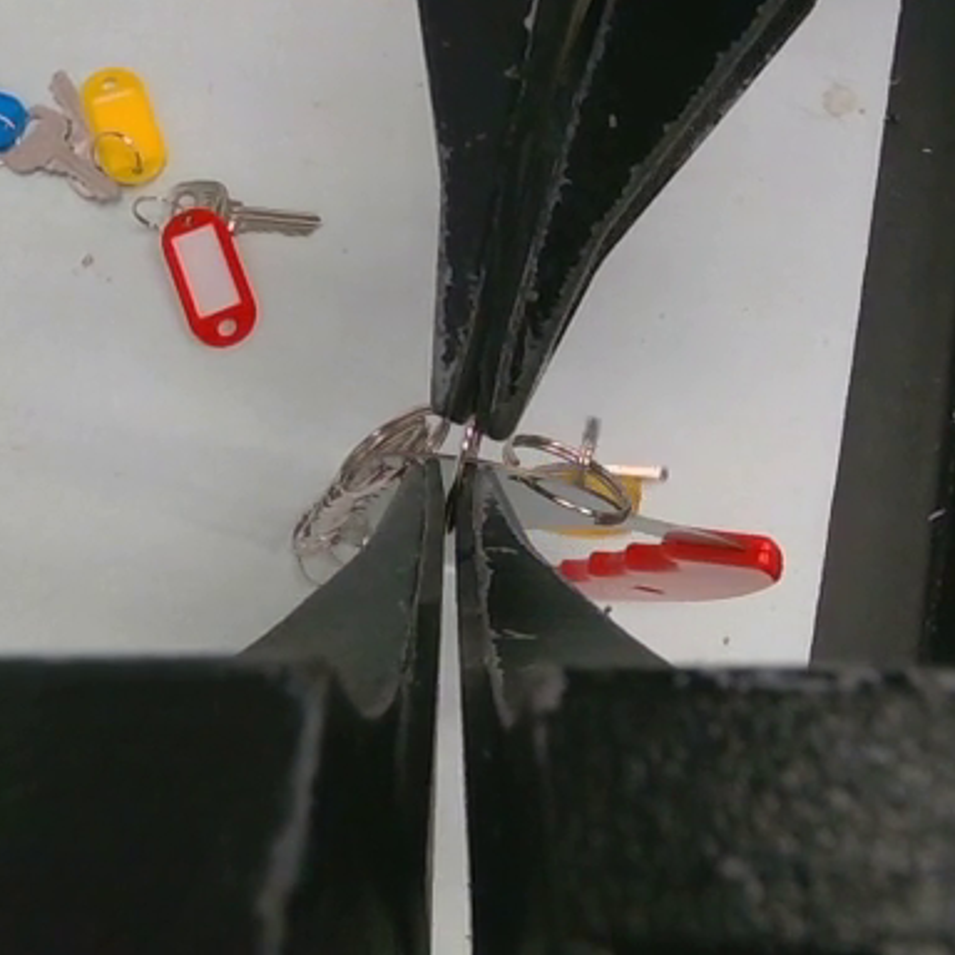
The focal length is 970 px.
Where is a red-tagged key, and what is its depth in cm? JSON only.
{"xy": [195, 239], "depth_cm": 31.6}
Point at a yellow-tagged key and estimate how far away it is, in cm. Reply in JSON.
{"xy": [130, 143], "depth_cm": 32.1}
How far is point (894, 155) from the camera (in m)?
0.33
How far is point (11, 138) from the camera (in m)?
0.33
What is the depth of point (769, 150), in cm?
32.3
